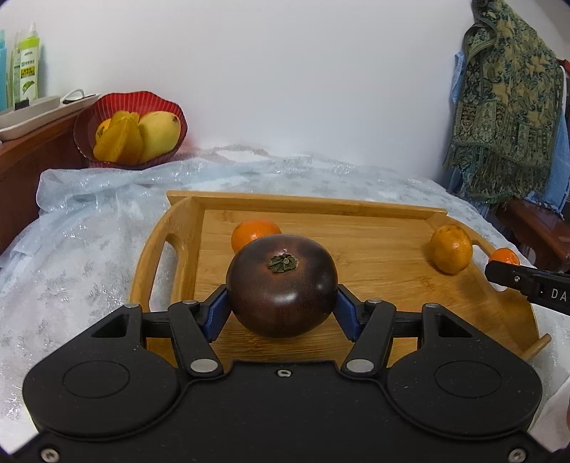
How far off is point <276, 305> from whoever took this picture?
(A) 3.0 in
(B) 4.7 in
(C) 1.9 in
(B)
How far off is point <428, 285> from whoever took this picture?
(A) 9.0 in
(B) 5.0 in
(A)
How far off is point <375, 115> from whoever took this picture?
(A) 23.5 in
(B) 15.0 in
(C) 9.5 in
(A)
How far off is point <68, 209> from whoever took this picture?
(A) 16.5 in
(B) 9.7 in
(B)
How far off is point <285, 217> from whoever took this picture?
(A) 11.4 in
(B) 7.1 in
(A)
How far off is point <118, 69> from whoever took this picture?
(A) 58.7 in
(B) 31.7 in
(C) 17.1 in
(C)
